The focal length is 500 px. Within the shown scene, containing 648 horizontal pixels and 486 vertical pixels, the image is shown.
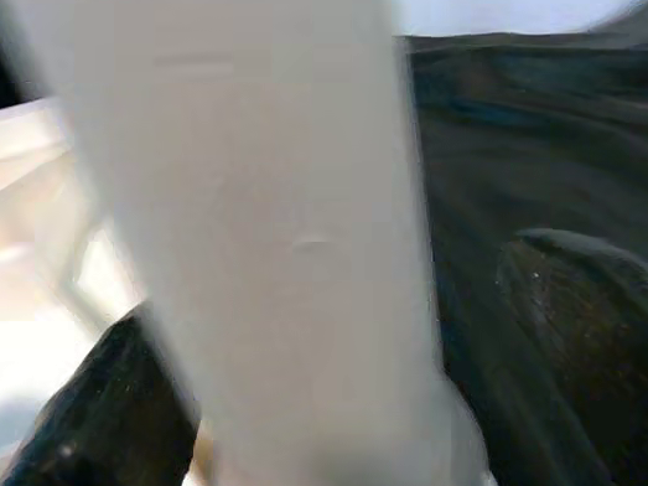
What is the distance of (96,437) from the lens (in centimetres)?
6.2

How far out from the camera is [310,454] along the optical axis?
0.07 metres

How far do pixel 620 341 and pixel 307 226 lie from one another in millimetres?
48

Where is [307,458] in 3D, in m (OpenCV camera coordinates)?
(-0.002, 0.032, 0.075)

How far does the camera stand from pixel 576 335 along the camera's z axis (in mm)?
76

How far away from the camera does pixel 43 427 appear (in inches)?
2.46

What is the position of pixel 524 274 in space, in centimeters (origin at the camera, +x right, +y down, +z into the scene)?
(3.4, 0.5, 8.7)

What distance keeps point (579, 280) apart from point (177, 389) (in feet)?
0.20

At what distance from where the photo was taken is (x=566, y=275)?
78mm

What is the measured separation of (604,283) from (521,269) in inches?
0.62

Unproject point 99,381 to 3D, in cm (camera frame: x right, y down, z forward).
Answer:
(-3.0, 1.8, 6.7)

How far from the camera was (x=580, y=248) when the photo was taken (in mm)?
82

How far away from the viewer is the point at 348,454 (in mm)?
74

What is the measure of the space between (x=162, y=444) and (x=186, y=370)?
0.035ft

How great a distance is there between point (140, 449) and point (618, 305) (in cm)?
6.9

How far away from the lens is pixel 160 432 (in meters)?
0.07

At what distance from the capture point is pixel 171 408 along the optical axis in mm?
72
